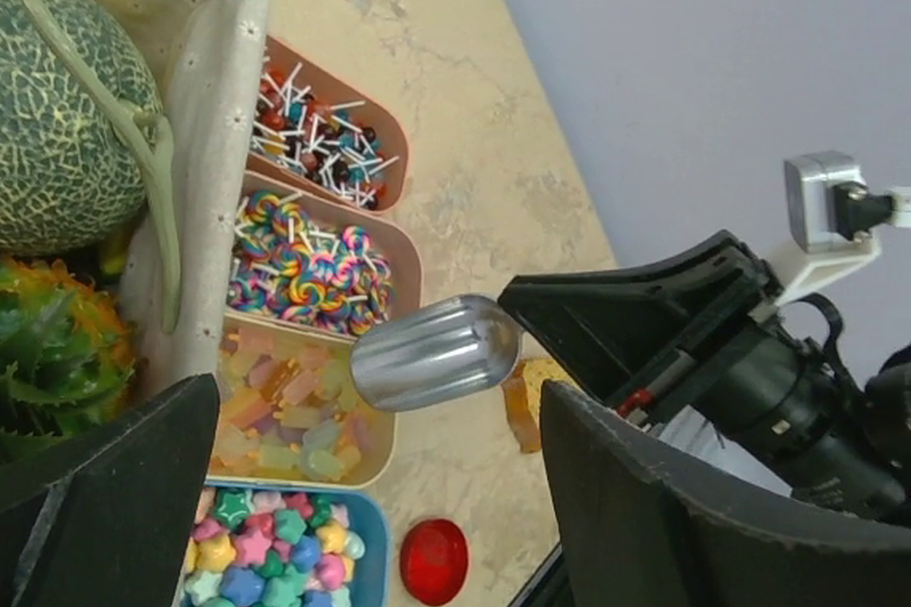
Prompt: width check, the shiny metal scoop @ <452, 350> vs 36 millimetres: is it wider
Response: yes

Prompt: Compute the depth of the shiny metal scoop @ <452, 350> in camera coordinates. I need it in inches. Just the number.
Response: 12.6

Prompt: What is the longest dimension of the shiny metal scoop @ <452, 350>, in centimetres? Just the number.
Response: 9.3

